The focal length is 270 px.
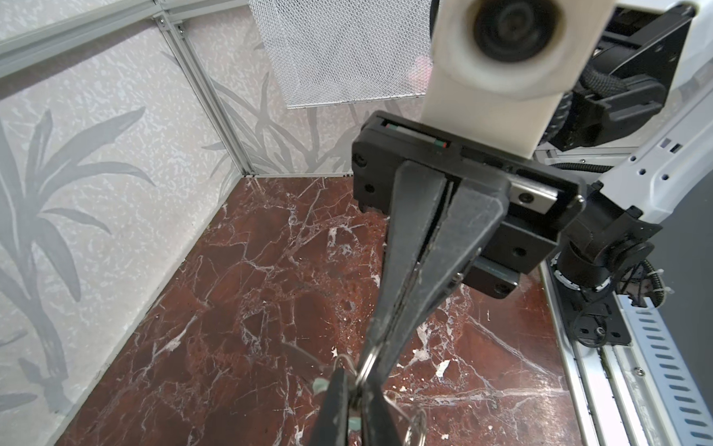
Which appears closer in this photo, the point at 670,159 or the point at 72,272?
the point at 670,159

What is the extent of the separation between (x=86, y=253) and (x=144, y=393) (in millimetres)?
247

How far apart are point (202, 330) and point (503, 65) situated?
55.7 centimetres

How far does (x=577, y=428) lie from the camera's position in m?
0.311

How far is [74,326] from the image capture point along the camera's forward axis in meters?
0.452

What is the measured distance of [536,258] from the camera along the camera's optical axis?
0.129 metres

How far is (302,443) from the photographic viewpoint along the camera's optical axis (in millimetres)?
346

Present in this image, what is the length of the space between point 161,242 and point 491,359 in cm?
67.3

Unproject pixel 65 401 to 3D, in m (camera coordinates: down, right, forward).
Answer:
(0.275, -0.480, 0.438)

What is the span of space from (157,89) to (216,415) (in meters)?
0.607

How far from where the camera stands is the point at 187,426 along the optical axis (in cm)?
38.2

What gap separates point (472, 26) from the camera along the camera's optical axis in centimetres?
7.0

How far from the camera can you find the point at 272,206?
26.56 inches

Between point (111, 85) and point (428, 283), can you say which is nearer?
point (428, 283)

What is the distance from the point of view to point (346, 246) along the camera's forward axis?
0.549m

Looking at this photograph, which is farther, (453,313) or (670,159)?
(453,313)

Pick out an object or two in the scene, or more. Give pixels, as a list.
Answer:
- keyring (364, 367)

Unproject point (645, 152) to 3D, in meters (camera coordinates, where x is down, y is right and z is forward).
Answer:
(-0.071, 0.313, 0.297)
